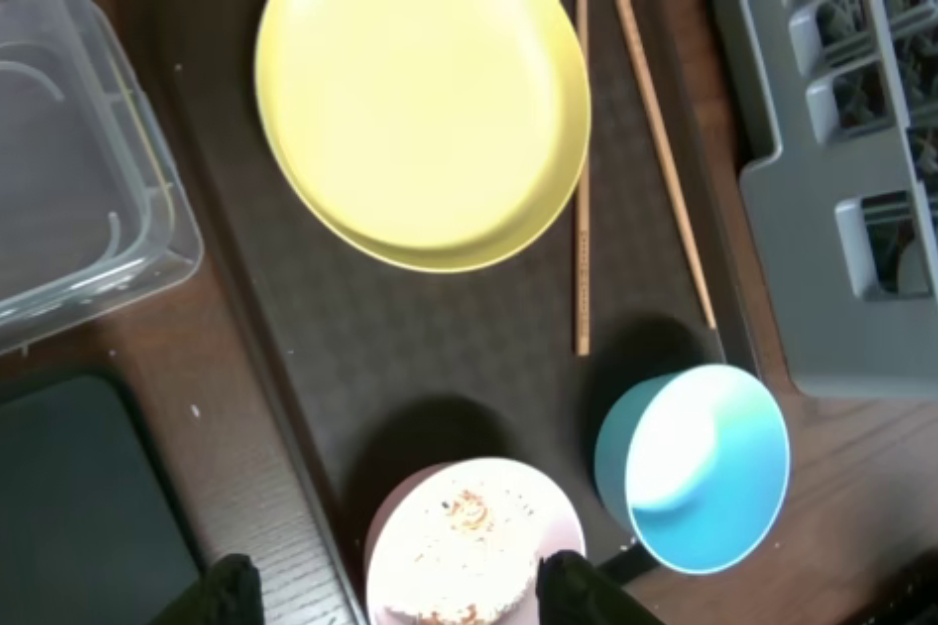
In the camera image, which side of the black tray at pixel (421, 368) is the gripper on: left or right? Left
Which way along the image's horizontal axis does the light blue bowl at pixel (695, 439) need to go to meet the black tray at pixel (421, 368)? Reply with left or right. Left
